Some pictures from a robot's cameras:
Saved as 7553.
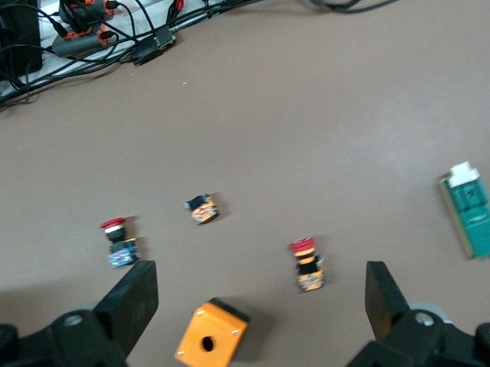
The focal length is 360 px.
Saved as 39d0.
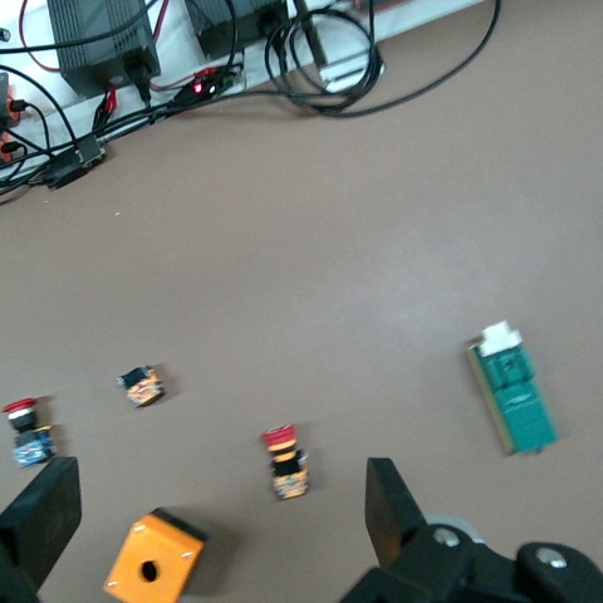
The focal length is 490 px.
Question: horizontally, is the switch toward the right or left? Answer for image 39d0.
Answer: right

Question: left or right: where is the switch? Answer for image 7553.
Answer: right

